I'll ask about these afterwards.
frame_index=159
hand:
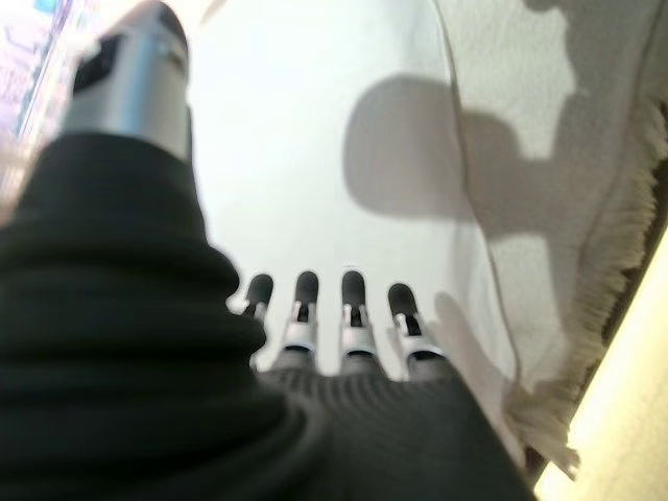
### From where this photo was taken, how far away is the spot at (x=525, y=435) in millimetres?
Roughly 325 mm.

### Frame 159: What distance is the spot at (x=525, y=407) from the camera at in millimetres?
Its depth is about 316 mm.

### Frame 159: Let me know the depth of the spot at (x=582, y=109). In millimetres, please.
Maybe 305 mm.

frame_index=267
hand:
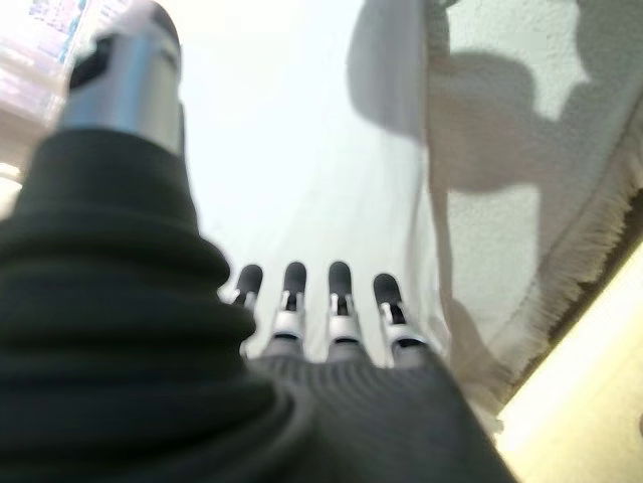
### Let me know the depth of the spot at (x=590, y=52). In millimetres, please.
299 mm, roughly.

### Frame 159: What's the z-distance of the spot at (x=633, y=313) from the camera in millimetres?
Looks like 392 mm.

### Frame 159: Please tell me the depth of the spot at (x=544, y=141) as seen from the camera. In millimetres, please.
Its depth is about 308 mm.

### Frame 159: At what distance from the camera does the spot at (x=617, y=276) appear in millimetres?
About 342 mm from the camera.

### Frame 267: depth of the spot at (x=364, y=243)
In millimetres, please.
The spot at (x=364, y=243) sits about 337 mm away.

